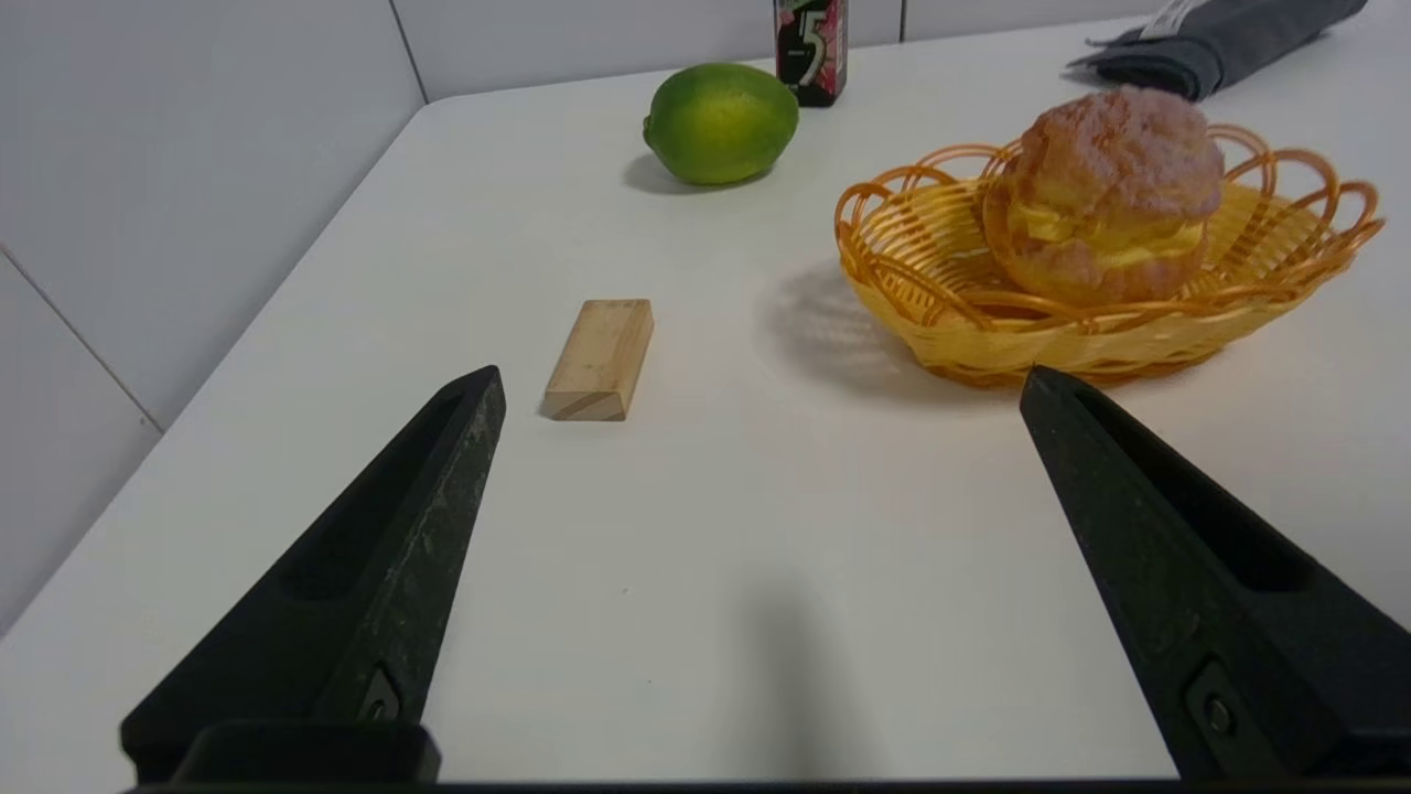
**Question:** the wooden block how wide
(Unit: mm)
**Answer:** Around 32 mm.

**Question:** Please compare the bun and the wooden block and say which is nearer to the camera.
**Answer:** The bun.

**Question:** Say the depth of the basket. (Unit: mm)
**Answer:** Around 234 mm.

